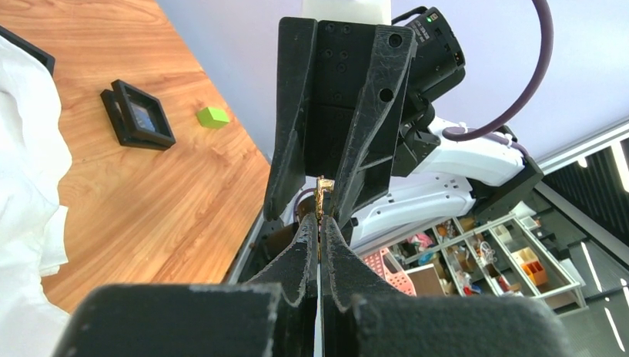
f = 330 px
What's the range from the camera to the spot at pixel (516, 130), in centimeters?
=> 69.6
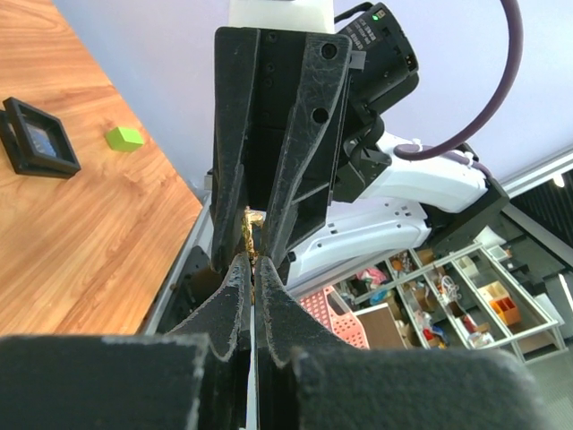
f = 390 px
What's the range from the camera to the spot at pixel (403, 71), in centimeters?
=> 27.5
